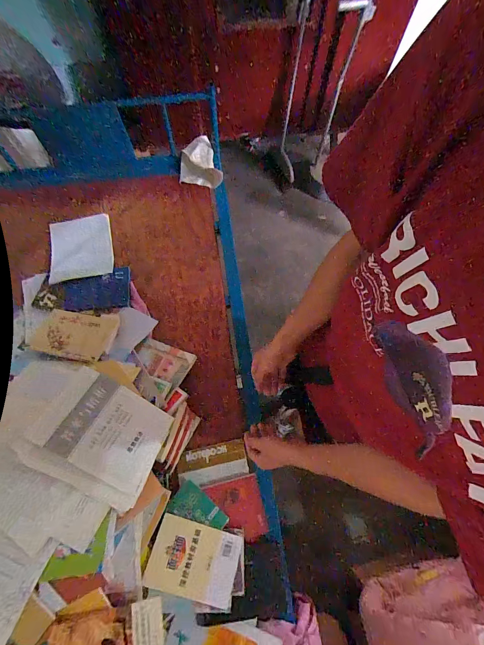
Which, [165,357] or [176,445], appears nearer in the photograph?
[176,445]

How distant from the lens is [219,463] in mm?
841

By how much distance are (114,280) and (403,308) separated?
0.91 m

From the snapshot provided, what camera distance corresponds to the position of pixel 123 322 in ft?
3.00

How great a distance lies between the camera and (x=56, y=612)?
0.54 m

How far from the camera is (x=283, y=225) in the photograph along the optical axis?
0.83 m

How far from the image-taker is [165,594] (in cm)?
66.0

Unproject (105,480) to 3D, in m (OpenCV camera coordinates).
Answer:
(-0.288, 0.334, 0.627)

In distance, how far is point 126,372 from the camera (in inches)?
32.16

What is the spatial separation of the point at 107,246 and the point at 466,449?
106.7 cm

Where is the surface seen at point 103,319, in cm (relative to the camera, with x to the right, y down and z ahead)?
(-42.2, -0.9, 90.3)

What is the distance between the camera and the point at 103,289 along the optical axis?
94.6cm

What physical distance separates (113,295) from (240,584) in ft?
2.83

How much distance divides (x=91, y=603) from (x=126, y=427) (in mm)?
316

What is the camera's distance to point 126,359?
0.85m

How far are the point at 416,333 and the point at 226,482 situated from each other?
2.382 ft

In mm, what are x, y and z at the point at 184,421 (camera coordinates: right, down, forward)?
(-160, 277, 826)

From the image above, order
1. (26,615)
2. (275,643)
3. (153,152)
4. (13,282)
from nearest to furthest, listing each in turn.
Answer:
(26,615)
(275,643)
(13,282)
(153,152)

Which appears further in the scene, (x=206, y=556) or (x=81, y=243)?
(x=81, y=243)

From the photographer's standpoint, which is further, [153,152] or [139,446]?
[153,152]

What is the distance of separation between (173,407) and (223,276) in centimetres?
45.1

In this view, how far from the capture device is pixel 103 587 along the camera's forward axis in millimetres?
576

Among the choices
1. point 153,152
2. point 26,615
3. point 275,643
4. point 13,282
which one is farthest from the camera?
point 153,152
